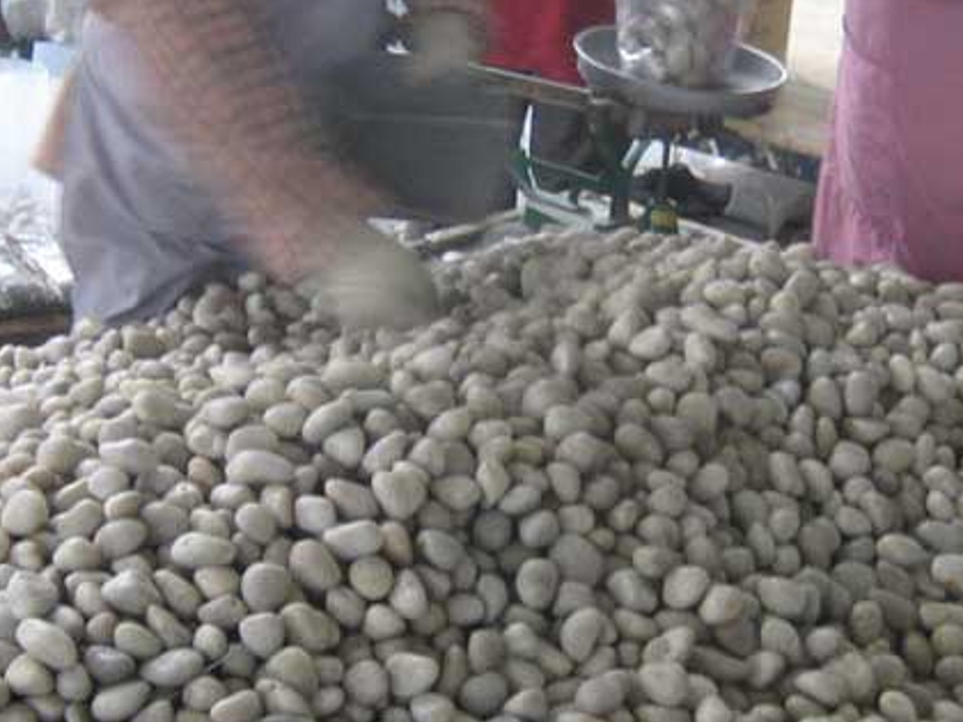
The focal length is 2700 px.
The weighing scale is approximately twenty-eight centimetres in width.
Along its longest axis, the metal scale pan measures twenty-six centimetres.
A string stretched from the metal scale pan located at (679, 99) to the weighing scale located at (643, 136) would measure twelve centimetres.
